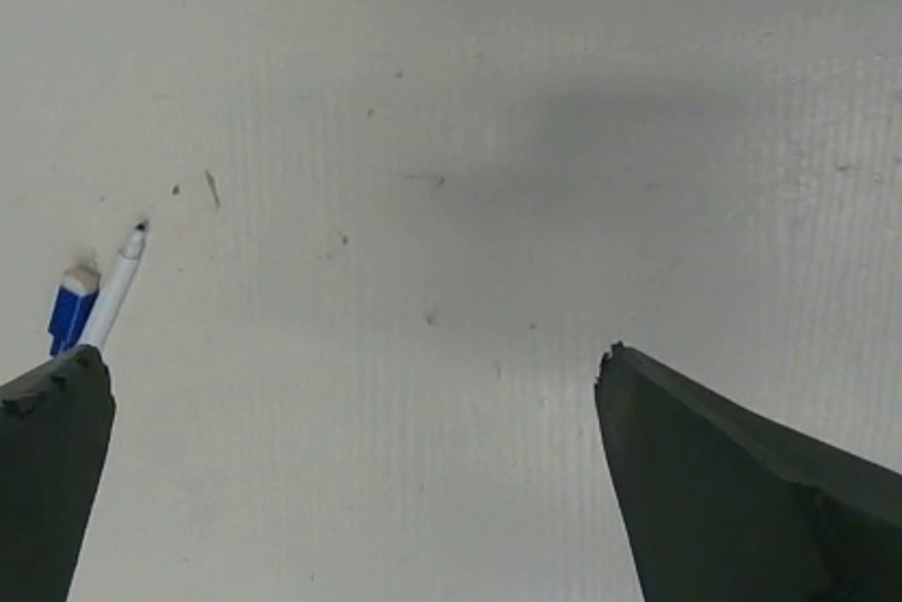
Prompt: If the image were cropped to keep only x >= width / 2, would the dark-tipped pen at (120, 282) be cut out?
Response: Yes.

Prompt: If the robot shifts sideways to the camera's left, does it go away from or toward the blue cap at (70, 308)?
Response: Toward.

